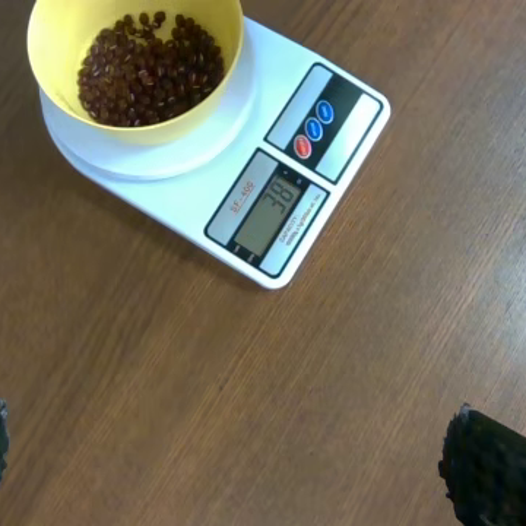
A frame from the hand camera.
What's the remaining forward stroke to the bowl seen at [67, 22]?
24.6 cm.
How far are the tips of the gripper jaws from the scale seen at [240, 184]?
Roughly 22.5 cm.
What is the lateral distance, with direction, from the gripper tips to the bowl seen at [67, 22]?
Close to 9.9 cm to the left.
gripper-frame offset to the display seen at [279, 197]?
Move the gripper 3.0 cm to the right, 2.4 cm down and 22.1 cm forward.
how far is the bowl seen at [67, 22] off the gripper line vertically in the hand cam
About 7.8 cm up.
